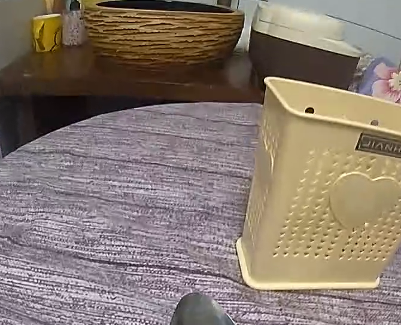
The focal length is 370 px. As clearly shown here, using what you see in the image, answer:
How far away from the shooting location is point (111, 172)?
1.355 feet

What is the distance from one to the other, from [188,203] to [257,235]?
4.73 inches

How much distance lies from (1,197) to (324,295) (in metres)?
0.338

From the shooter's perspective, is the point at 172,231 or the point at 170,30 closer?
the point at 172,231

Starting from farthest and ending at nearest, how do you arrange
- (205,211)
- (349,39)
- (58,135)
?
1. (349,39)
2. (58,135)
3. (205,211)

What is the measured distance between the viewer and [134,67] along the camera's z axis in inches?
31.25

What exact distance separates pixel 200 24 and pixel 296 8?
20.1 cm

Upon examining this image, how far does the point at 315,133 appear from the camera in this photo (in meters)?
0.213

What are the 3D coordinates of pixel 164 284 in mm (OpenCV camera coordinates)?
(-29, 95, 277)

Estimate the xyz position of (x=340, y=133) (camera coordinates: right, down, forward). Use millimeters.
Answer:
(84, -21, 213)

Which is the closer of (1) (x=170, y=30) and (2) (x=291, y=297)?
(2) (x=291, y=297)

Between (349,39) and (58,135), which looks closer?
(58,135)

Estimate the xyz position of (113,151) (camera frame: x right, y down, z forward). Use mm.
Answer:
(-109, -17, 456)

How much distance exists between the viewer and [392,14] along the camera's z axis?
107.3 centimetres

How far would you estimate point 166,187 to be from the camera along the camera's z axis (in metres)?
0.393

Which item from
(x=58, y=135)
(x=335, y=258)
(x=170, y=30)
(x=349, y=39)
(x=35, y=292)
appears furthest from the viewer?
(x=349, y=39)

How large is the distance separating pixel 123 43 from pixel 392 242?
0.659 m

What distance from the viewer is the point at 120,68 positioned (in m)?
0.805

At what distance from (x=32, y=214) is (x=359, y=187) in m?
0.291

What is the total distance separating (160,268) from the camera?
0.946 ft

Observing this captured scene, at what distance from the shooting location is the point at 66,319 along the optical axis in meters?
0.237

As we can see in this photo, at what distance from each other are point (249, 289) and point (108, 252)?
124 millimetres

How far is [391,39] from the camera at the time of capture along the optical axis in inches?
43.95
